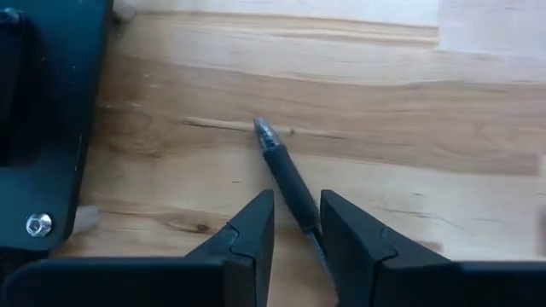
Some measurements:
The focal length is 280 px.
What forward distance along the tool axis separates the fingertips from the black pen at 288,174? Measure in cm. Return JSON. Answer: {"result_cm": 1.1}
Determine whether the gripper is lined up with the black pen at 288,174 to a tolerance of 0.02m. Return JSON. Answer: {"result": true}
